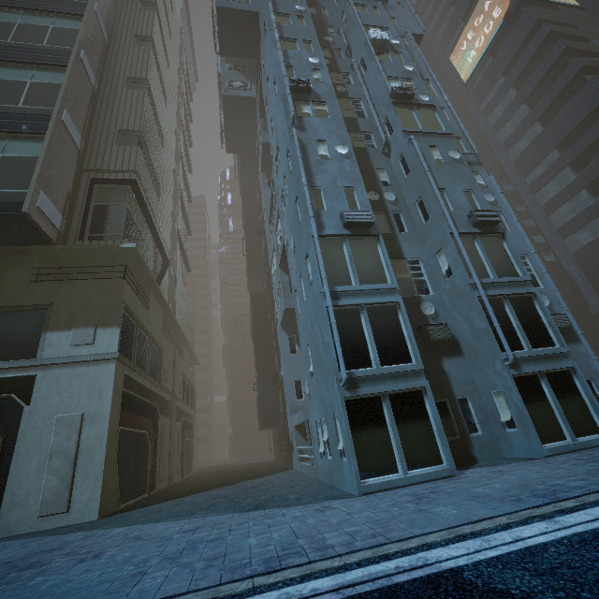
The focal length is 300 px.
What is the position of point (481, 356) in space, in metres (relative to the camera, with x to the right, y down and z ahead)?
(6.82, 2.12, 11.22)

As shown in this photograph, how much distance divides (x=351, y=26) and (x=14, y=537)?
1243 inches

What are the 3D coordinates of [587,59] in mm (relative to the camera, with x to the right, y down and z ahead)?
(25240, -21054, 26266)

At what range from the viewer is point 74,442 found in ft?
39.0

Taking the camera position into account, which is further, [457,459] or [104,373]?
[104,373]

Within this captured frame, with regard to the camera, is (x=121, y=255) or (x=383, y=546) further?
(x=121, y=255)

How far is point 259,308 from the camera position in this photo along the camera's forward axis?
27.8 meters

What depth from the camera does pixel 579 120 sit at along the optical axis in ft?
85.8

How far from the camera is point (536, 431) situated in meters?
9.66

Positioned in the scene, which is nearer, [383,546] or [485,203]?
[383,546]

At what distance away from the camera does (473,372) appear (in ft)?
38.3

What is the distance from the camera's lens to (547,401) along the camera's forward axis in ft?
33.4

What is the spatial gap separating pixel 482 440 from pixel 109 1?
3860 centimetres

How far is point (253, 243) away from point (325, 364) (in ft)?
74.9

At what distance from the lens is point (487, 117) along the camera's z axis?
35.6 meters

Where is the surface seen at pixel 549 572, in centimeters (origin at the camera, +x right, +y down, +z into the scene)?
(262, 285, 313)

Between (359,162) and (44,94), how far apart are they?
17835 mm

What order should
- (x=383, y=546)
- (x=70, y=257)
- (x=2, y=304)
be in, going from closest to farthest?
(x=383, y=546), (x=2, y=304), (x=70, y=257)

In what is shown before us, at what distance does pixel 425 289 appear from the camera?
43.7 ft

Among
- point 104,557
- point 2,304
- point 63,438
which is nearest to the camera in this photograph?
point 104,557

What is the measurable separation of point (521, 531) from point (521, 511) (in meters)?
0.92

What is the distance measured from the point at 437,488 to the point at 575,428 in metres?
6.24

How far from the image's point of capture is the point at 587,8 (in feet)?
106
